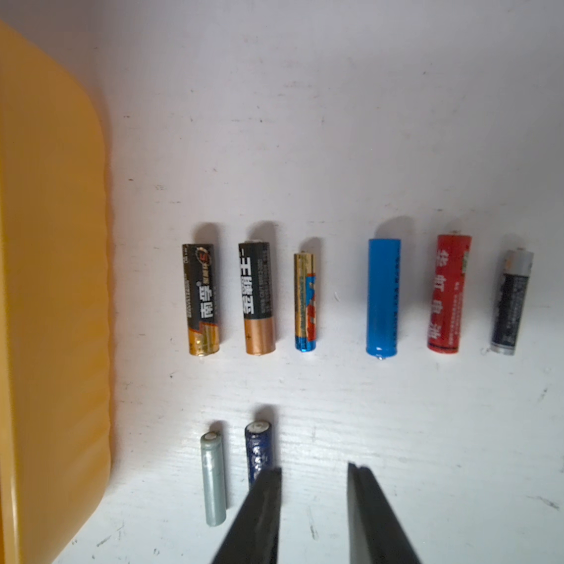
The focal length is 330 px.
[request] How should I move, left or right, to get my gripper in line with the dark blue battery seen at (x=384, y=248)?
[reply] right
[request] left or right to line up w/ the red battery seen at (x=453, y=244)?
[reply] right
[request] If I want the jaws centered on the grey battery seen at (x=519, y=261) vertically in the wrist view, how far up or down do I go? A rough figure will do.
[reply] up by 38 mm
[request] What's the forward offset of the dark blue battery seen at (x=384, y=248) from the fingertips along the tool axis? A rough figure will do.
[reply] 71 mm
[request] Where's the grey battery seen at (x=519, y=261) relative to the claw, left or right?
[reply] right
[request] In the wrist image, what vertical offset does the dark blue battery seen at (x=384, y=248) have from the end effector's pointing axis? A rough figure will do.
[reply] up by 42 mm
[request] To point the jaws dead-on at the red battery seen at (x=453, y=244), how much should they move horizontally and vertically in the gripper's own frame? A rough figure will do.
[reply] right by 58 mm, up by 45 mm
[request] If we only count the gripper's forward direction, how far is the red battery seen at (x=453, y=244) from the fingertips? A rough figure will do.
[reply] 68 mm
